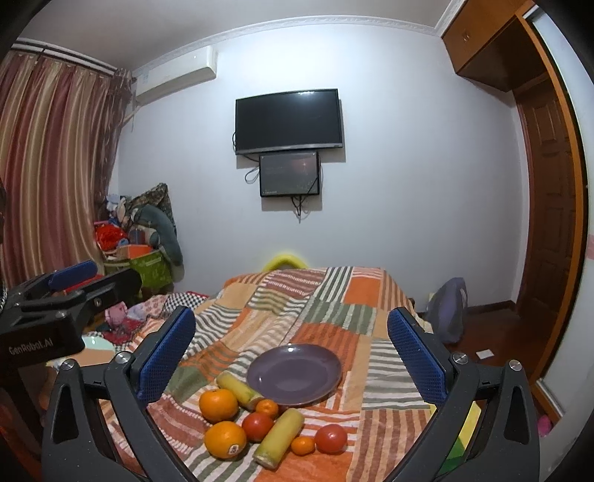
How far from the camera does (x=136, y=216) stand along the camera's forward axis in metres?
1.52

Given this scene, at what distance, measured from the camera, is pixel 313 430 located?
0.27m

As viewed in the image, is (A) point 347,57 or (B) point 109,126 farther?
(B) point 109,126

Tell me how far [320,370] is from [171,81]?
217.2cm

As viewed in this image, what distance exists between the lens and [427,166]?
1.32 metres

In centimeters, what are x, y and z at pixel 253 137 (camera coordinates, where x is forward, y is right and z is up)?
(141.1, -25.1, 72.7)

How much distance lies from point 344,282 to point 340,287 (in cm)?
4.0

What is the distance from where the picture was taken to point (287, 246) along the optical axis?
5.228 feet

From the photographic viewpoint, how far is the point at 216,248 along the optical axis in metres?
1.69

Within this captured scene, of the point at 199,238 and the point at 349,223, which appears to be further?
the point at 199,238

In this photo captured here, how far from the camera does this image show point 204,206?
1640 mm

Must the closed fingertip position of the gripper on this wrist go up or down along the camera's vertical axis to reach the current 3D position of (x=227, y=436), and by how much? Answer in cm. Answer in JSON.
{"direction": "down", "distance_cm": 21.6}

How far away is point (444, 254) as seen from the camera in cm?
141.1

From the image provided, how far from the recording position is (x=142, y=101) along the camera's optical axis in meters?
1.52

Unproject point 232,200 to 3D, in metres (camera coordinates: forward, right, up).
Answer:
(1.595, -0.418, 0.330)

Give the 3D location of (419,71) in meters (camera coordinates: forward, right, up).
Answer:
(1.159, 0.979, 1.328)

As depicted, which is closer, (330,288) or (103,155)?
(330,288)

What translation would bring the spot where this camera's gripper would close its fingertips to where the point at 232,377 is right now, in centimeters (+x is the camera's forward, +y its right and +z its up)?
(24.7, -11.2, -21.5)

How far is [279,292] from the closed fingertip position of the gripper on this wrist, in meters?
0.64

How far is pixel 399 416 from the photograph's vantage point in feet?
0.87

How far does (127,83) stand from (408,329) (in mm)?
2688

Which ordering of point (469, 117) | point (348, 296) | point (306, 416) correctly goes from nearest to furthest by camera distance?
point (306, 416)
point (348, 296)
point (469, 117)

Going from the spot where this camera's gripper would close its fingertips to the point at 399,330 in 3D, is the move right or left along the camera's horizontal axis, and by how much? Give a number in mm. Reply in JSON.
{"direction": "right", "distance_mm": 54}

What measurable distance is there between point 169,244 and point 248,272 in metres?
0.67

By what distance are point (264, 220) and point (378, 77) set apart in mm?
1365

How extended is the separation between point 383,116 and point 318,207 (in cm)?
80.5

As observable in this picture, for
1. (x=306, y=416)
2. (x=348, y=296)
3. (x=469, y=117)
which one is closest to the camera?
(x=306, y=416)
